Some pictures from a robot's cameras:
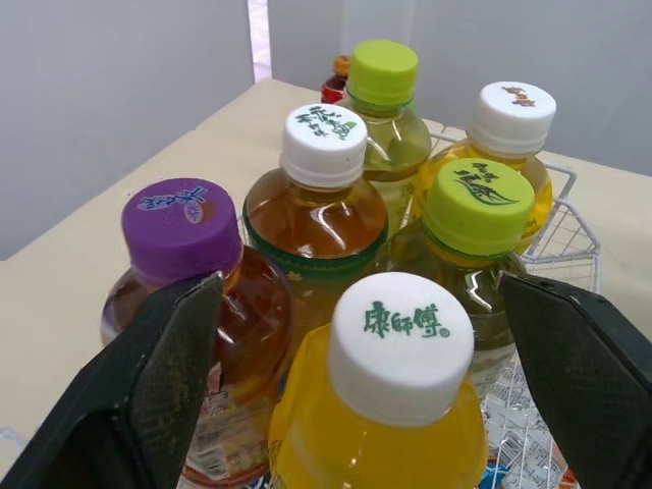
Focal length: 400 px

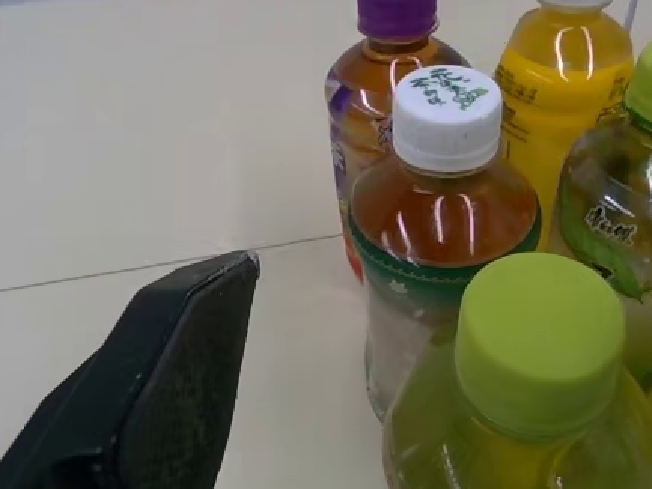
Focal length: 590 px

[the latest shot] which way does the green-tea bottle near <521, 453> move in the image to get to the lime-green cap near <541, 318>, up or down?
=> up
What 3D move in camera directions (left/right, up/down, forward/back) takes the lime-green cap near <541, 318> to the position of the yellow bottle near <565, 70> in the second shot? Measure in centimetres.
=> right by 4 cm, up by 8 cm, forward by 12 cm
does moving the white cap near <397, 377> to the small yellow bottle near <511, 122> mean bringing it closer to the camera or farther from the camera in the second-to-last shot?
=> farther
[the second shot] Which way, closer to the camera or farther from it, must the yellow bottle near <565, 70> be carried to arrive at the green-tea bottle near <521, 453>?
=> closer
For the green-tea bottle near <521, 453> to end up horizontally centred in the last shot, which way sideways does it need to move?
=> left
